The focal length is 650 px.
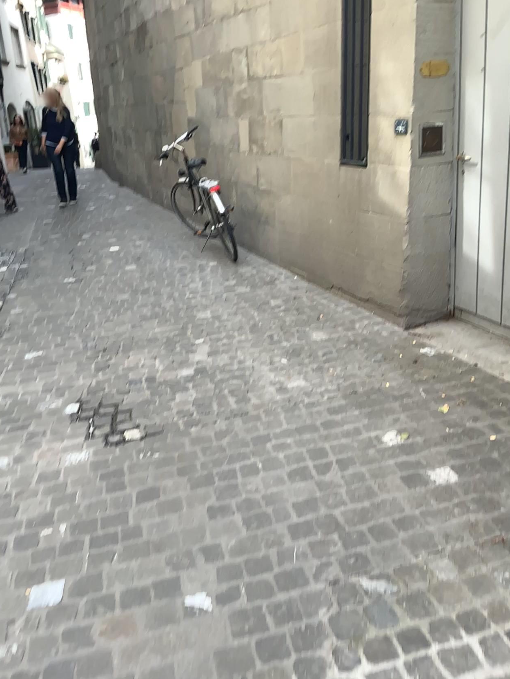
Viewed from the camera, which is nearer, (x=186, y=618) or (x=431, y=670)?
(x=431, y=670)

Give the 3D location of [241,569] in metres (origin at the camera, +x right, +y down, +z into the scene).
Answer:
(-0.04, 0.75, 2.16)

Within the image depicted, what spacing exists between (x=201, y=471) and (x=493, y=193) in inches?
86.1

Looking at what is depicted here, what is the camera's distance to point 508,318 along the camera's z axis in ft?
11.9

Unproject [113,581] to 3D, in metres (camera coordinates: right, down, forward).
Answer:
(-0.47, 0.80, 2.18)

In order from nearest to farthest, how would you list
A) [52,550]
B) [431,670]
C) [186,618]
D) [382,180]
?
[431,670] < [186,618] < [52,550] < [382,180]

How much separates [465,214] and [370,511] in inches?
84.7

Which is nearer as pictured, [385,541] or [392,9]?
[385,541]

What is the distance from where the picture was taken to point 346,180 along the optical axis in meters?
4.35

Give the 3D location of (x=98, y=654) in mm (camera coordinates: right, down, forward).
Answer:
(-445, 893, 1885)

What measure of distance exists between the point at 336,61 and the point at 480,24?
1.12 metres

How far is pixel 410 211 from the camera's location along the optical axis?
12.4ft

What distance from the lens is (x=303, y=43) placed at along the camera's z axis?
4550 mm

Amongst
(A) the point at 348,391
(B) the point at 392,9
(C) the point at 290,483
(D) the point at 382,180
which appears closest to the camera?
(C) the point at 290,483

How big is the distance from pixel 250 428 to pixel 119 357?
1321 mm

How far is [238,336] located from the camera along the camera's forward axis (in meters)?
4.18

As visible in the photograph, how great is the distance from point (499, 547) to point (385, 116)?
8.65 ft

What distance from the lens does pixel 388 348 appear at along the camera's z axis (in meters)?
3.78

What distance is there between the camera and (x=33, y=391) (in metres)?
3.70

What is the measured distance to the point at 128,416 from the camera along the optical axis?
3.28 m

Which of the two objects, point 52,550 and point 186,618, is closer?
point 186,618

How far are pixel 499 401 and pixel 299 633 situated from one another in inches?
64.2

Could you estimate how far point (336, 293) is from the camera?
190 inches
